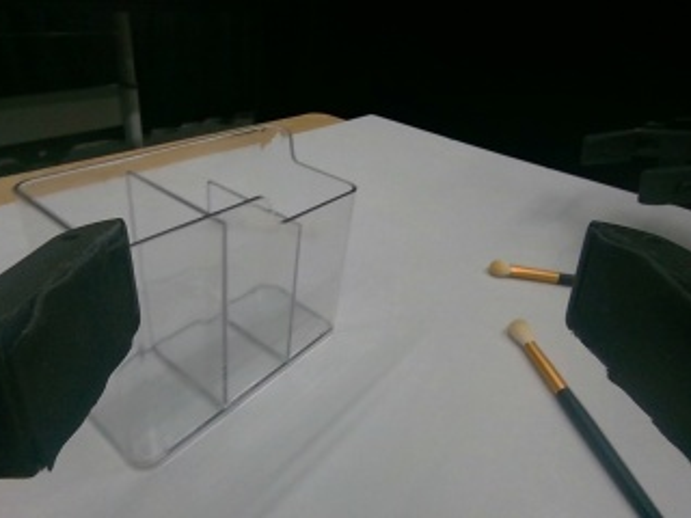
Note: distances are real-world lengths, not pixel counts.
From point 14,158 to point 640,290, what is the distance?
7.326 feet

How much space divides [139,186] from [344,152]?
36.7 centimetres

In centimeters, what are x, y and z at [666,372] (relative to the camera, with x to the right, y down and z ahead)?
(4.9, 1.7, 7.4)

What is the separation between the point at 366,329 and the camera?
0.271m

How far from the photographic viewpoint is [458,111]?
3.401 feet

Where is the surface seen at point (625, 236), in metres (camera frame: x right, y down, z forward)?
(0.051, -0.004, 0.087)

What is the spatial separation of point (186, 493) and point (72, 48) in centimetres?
203.9

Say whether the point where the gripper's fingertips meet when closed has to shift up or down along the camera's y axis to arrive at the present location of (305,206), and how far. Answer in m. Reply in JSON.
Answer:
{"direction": "up", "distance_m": 0.023}

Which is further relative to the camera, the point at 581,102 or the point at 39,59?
the point at 39,59

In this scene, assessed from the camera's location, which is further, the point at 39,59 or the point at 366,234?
the point at 39,59

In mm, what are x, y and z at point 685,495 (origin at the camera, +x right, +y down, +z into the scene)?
(144, 100, 205)

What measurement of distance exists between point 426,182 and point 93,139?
201.4 centimetres

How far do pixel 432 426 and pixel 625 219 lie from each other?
33.9 centimetres

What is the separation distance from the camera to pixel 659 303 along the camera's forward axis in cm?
7.6

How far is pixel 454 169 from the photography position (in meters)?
0.516

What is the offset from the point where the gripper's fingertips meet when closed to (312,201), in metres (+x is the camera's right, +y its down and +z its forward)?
(-0.016, -0.024, 0.130)

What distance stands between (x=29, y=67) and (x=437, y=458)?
2.005 meters

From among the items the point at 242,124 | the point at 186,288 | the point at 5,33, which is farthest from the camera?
the point at 242,124

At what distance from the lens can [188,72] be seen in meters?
2.281

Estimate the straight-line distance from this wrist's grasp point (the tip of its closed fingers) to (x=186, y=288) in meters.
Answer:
0.072

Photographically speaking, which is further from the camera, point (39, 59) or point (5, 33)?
point (39, 59)

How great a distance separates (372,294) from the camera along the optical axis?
30.1 cm

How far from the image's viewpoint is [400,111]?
1162 millimetres

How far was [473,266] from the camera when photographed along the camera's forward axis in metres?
0.348

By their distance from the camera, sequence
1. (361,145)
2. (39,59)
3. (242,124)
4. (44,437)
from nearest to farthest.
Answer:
(44,437)
(361,145)
(39,59)
(242,124)

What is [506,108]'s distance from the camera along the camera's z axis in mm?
952

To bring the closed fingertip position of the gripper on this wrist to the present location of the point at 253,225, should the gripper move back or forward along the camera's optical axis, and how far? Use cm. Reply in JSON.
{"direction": "forward", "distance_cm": 6.2}
